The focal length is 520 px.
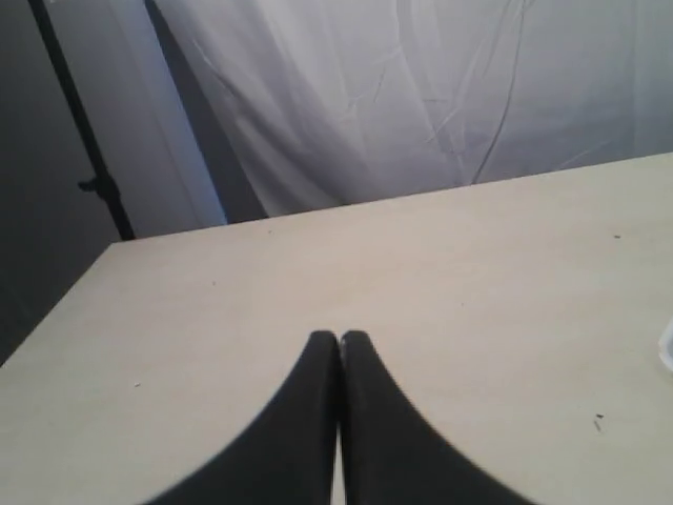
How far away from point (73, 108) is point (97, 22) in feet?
0.636

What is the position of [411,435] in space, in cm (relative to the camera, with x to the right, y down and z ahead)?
(1.1, 3.0, 7.5)

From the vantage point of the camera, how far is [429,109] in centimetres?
78.0

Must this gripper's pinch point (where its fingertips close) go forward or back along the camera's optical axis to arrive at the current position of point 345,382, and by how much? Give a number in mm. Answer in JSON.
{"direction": "back", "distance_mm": 28}

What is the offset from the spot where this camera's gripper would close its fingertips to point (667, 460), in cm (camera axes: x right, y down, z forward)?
(19.5, 10.5, 18.9)

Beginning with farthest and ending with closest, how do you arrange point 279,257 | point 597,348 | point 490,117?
point 490,117, point 279,257, point 597,348

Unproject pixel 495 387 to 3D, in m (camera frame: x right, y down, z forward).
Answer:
(0.118, 0.117, 0.383)

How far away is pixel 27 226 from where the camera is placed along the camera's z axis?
1040mm

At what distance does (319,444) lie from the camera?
7.2 centimetres

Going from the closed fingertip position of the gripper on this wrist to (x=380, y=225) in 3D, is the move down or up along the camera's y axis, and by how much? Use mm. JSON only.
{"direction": "up", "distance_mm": 36}

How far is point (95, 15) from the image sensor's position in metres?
0.857

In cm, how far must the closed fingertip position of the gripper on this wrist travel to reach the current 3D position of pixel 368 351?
1.8

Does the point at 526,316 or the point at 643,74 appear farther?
the point at 643,74

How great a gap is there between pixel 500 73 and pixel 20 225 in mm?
935

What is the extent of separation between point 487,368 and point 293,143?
560 mm

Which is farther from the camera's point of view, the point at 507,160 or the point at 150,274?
the point at 507,160

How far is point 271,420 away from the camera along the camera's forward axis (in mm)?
79

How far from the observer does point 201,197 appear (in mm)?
1011

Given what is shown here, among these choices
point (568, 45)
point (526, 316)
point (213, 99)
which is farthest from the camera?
point (213, 99)

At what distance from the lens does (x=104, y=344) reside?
53.4 centimetres

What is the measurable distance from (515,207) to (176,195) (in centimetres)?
65.7

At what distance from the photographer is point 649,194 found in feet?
1.908

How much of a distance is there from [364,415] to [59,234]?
1107mm

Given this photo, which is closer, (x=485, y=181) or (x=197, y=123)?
(x=485, y=181)

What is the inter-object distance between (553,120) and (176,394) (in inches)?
24.92

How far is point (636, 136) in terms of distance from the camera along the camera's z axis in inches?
30.09

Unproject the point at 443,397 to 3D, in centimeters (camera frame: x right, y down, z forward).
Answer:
(8.0, 12.4, 38.4)
